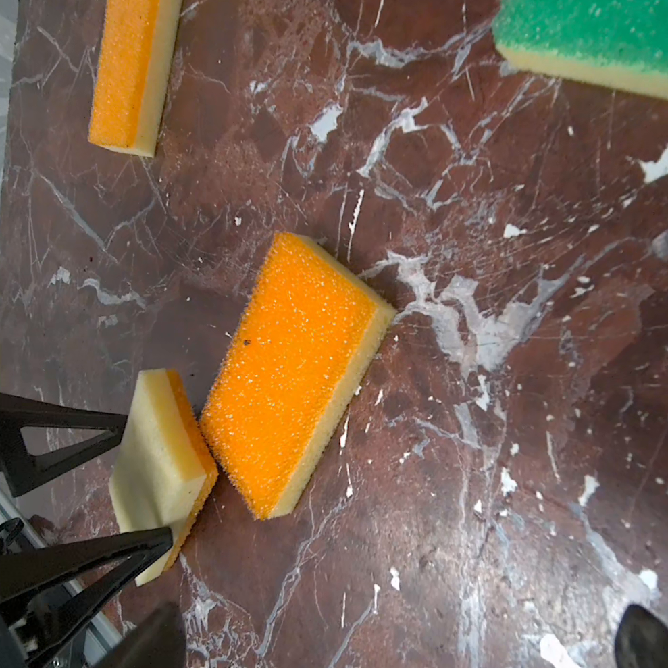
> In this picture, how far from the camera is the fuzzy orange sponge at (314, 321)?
204 mm
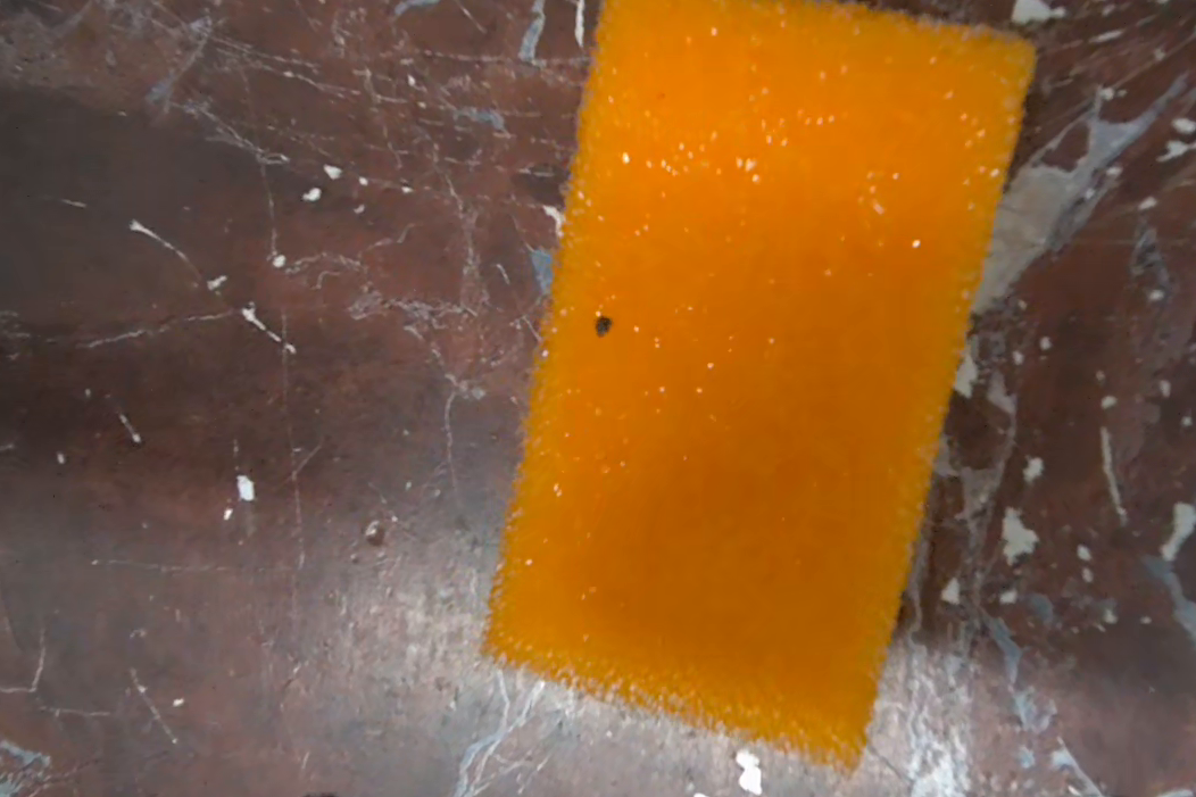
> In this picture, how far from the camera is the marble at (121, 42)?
156 mm
